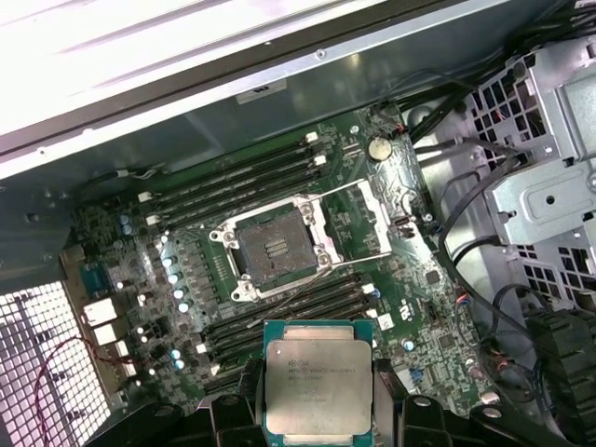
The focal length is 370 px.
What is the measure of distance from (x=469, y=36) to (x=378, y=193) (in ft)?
0.450

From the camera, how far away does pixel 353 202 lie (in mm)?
325

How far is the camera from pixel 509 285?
320mm

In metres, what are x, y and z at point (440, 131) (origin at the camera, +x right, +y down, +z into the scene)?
(0.134, -0.091, 0.344)

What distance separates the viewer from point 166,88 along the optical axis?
170 mm

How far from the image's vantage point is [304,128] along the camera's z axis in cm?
31.9

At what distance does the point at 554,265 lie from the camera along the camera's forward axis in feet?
0.960

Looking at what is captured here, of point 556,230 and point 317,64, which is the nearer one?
point 317,64

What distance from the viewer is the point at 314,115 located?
0.305 meters

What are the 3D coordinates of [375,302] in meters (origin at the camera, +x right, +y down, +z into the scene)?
(0.066, 0.062, 0.310)

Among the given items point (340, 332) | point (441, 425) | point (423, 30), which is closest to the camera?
point (441, 425)

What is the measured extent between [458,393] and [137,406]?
28.1 cm

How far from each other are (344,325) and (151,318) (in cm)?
22.2

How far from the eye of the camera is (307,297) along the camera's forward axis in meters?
0.321

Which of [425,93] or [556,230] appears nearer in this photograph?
[556,230]

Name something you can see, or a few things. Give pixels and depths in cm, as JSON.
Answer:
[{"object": "cpu", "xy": [318, 382], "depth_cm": 14.8}, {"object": "motherboard", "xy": [382, 178], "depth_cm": 32.6}, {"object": "socket", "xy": [272, 246], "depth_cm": 32.1}]

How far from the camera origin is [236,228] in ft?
1.052

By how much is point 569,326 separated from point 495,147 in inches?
5.86
